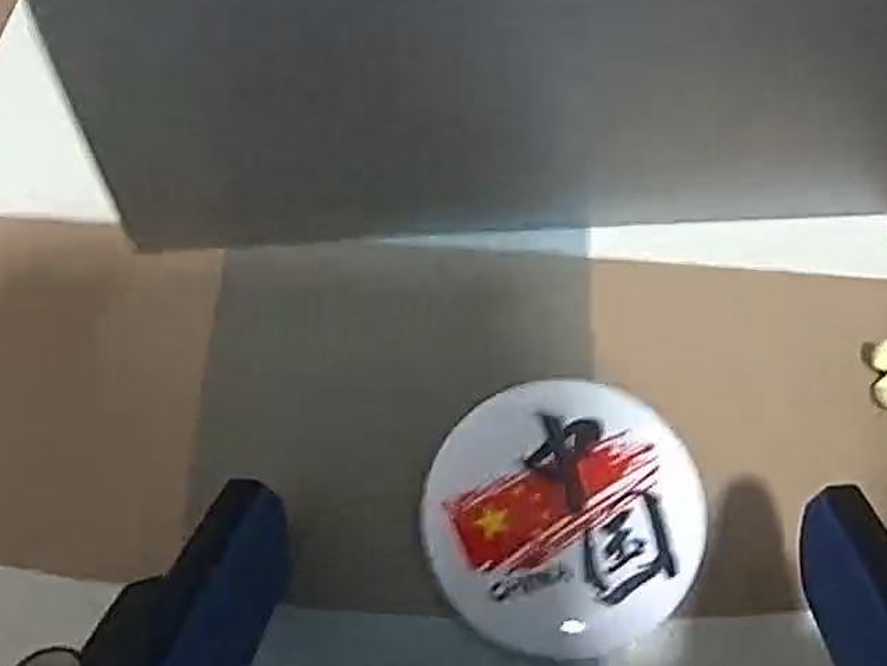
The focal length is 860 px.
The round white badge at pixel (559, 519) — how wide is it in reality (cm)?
4.2 centimeters

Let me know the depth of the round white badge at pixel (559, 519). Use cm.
12.1 centimeters

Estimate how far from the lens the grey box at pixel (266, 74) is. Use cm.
10.5 centimeters

